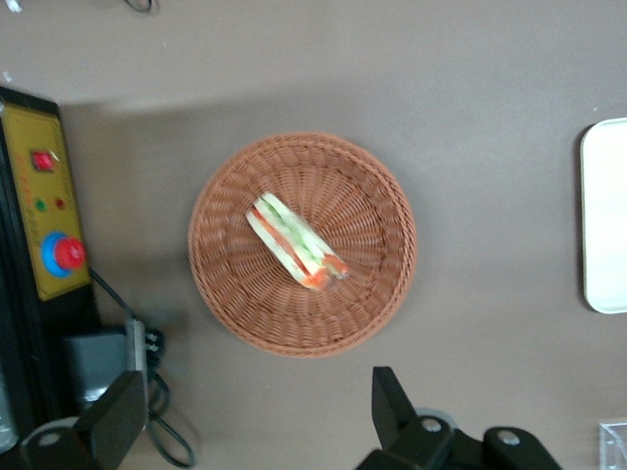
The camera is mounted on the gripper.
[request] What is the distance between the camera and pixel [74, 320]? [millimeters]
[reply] 528 millimetres
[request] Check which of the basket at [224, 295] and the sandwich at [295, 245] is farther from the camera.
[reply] the basket
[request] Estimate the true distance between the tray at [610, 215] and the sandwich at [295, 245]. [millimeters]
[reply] 436 millimetres
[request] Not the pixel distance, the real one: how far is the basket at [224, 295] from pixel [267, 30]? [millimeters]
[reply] 364 millimetres
